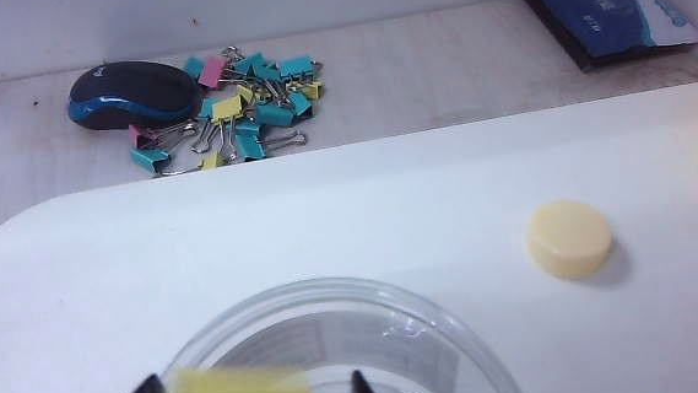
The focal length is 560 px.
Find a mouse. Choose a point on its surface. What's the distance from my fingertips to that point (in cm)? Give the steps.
Where the fingertips would meet: at (260, 380), depth ≈ 9.6 cm
Mouse: at (134, 95), depth ≈ 41.0 cm
Ahead = object depth − fingertip depth = 41.0 − 9.6 = 31.4 cm
Right of the fingertips ≈ -12.2 cm
Down from the fingertips ≈ -8.7 cm
Straight-line distance = √(ahead² + right² + down²) = √(31.4² + (-12.2)² + (-8.7)²) = 34.8 cm
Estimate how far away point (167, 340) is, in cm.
23.0
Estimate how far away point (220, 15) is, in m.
0.483
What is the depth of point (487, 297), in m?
0.228
